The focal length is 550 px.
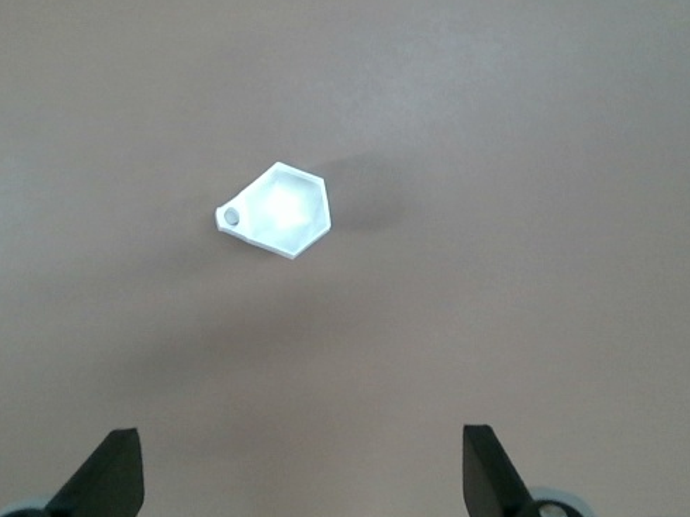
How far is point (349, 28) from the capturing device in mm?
560

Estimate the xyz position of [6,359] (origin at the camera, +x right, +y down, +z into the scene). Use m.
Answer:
(-0.396, 0.118, 0.632)

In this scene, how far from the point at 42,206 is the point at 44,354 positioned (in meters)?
0.173

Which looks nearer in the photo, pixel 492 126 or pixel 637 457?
pixel 492 126

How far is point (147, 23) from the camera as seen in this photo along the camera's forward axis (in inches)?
22.07

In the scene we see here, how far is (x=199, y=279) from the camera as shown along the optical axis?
612 millimetres

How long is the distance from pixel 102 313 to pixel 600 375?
22.62 inches

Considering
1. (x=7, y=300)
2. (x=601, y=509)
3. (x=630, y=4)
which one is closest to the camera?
(x=630, y=4)

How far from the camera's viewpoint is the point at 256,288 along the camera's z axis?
61.3 centimetres

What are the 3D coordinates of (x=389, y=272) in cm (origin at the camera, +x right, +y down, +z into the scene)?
(4.9, 1.5, 60.9)

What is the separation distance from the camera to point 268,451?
0.650m

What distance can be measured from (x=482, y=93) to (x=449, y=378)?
31.8 centimetres

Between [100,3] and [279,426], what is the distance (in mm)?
506

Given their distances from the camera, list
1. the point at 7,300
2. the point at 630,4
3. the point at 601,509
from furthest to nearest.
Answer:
the point at 601,509
the point at 7,300
the point at 630,4

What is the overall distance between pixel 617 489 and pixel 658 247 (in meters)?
0.292

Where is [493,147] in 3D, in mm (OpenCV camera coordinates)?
(159, -120, 582)

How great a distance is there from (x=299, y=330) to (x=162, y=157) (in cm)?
24.4

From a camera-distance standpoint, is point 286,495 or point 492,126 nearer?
point 492,126

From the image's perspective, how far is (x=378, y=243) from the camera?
1.978ft

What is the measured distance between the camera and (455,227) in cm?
59.9

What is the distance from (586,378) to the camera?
24.79 inches

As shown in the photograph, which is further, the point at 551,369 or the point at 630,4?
the point at 551,369

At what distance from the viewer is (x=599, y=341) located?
0.622 meters
